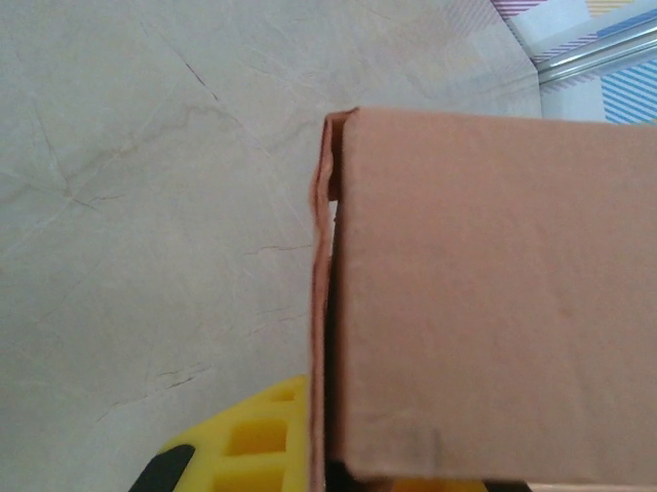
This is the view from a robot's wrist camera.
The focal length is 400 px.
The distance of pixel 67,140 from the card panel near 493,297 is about 13 centimetres.
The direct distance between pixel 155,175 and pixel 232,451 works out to 10 centimetres.
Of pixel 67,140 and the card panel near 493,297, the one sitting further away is pixel 67,140.
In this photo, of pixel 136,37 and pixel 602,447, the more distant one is pixel 136,37.
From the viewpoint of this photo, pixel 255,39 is 18 centimetres away.
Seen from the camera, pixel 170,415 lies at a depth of 13 centimetres.
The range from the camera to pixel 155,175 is 14 centimetres.
